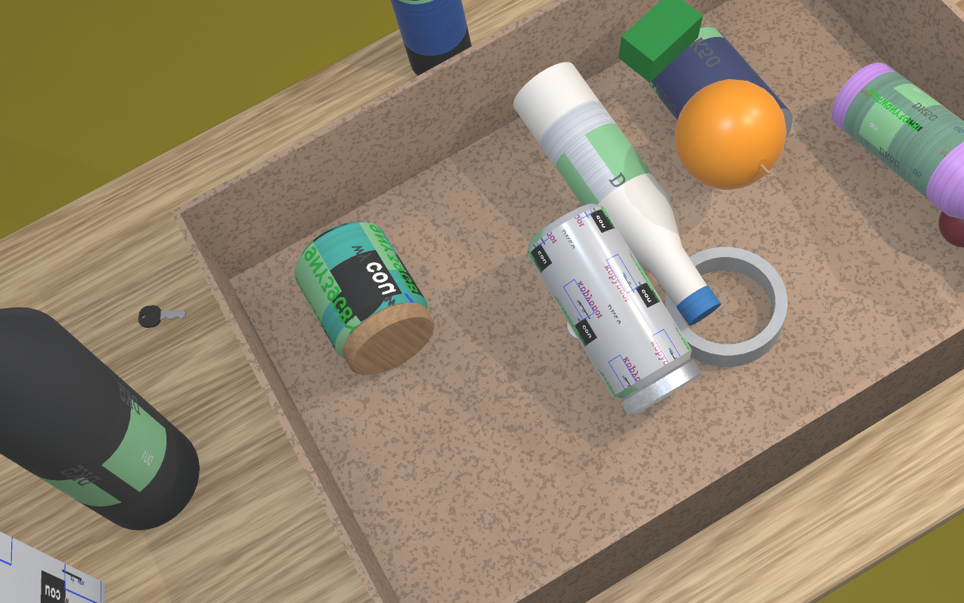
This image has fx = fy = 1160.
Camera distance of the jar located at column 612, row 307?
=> 84.9 cm
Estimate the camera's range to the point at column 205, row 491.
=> 92.9 cm
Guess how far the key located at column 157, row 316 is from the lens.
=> 100.1 cm
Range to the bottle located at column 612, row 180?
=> 90.0 cm
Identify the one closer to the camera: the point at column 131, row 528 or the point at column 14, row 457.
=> the point at column 14, row 457
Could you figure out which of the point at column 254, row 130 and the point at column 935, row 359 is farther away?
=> the point at column 254, row 130
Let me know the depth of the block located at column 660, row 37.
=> 92.6 cm
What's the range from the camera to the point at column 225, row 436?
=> 94.7 cm
